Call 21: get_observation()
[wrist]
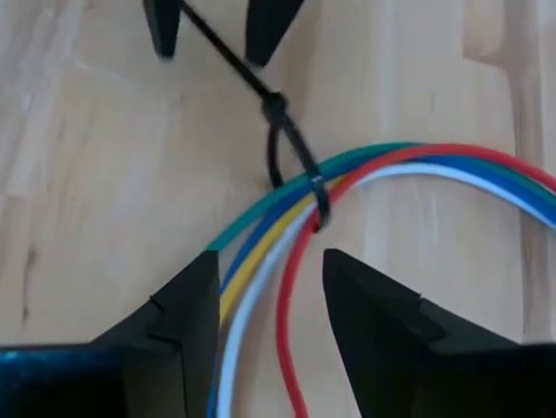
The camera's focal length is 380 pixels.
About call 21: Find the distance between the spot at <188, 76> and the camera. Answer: Somewhere near 155 millimetres.
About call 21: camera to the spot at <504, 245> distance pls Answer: 177 millimetres, roughly.
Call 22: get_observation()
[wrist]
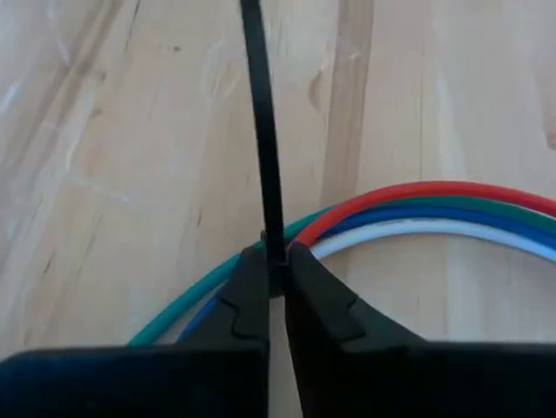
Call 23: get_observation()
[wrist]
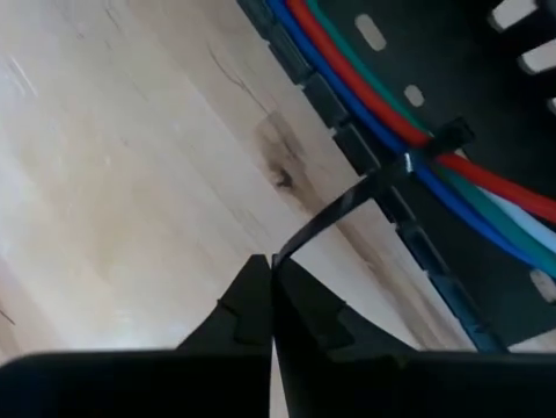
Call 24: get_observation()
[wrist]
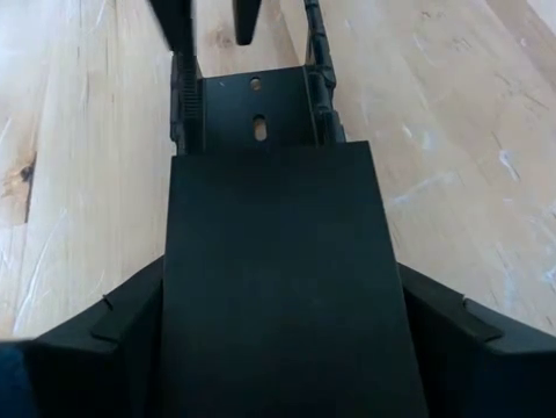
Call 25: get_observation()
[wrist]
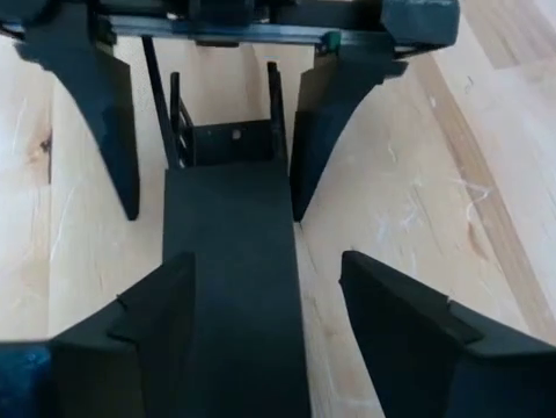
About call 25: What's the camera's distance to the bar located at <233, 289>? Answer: About 132 millimetres.
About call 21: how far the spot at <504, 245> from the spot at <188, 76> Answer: Roughly 157 millimetres in a straight line.
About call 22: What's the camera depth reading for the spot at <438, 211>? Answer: Around 137 millimetres.
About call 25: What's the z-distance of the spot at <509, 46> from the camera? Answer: It's about 234 millimetres away.
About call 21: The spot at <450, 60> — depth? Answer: Looks like 193 millimetres.
